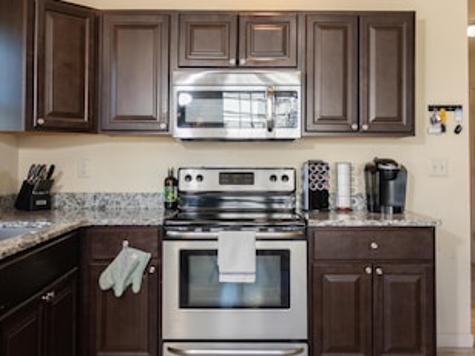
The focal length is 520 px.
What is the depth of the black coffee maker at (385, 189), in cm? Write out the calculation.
Edge pixels: (385, 158), (385, 214)
True size ≈ 34.1 cm
Size in pixels = 214 − 158 = 56 px
Distance from the camera = focal length × true size ÷ size in pixels = 520 × 34.1 ÷ 56 = 316.6 cm
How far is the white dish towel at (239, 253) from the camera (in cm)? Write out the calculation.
Edge pixels: (236, 230), (236, 283)
True size ≈ 28.0 cm
Size in pixels = 283 − 230 = 53 px
Distance from the camera = focal length × true size ÷ size in pixels = 520 × 28.0 ÷ 53 = 274.7 cm
